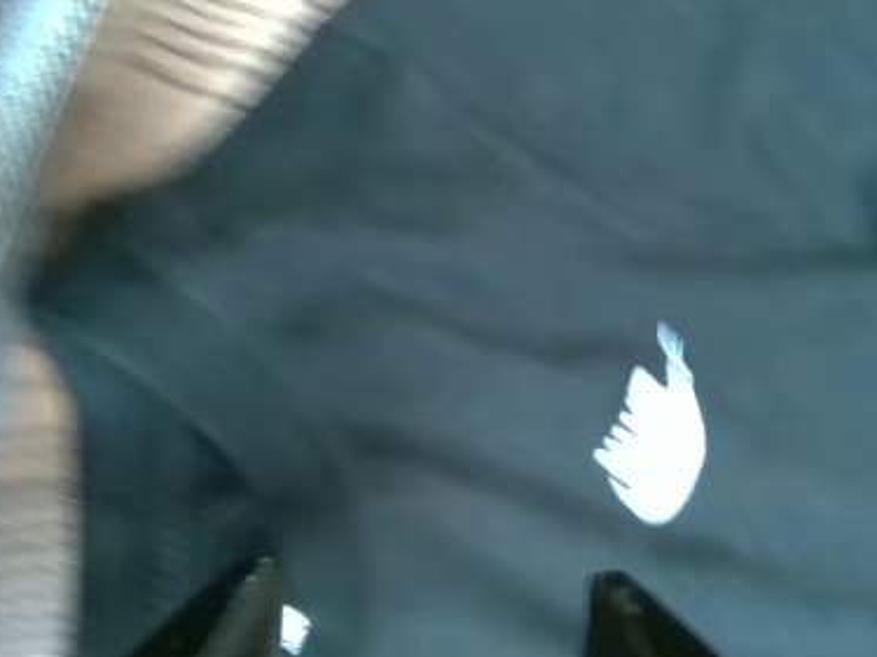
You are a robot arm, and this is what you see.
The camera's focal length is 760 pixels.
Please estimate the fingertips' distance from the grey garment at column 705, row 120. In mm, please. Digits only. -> 138
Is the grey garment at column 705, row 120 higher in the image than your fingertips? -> yes
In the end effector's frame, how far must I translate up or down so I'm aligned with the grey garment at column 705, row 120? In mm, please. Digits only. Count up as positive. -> 37
